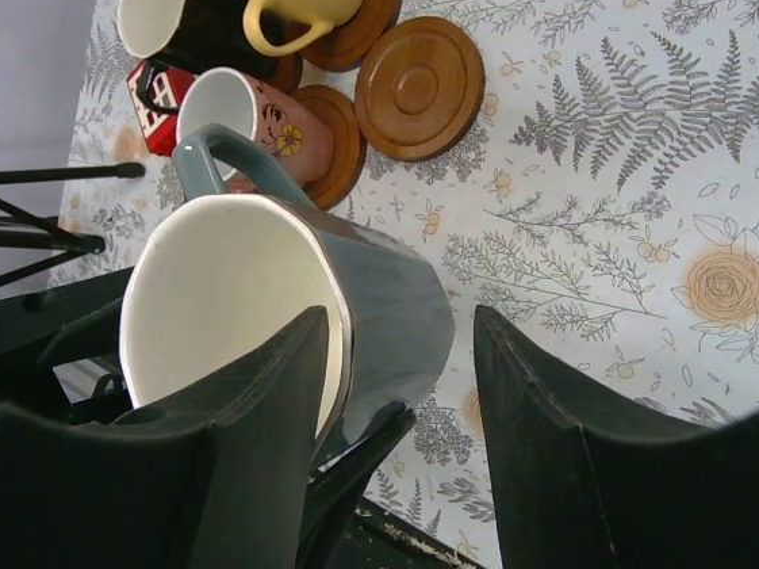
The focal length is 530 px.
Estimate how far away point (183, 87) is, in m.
0.445
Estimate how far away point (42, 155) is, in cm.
69.4
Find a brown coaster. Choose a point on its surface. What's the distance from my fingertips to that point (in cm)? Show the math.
Where the fingertips would meet: pixel (400, 318), depth ~ 14.9 cm
Brown coaster: pixel (421, 81), depth ~ 40.7 cm
Forward = object depth - fingertip depth = 40.7 - 14.9 = 25.8 cm
Right of the fingertips ~ 1.4 cm
Down from the fingertips ~ -14.8 cm
Straight-line distance = sqrt(forward**2 + right**2 + down**2) = sqrt(25.8**2 + 1.4**2 + (-14.8)**2) = 29.8 cm
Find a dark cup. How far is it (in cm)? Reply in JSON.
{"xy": [177, 16], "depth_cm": 38.7}
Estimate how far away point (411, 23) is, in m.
0.407
